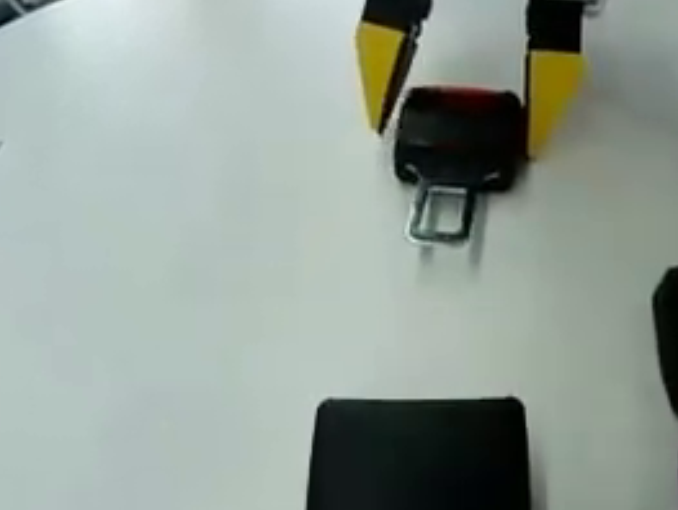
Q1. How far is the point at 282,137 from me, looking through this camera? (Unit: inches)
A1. 10.2 in.

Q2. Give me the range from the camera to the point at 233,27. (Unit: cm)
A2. 38.0 cm.

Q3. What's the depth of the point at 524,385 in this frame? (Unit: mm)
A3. 153 mm.

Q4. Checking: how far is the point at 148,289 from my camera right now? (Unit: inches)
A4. 8.1 in.

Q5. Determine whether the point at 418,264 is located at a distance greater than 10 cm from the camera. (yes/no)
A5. Yes.

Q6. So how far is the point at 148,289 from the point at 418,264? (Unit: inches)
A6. 4.1 in.

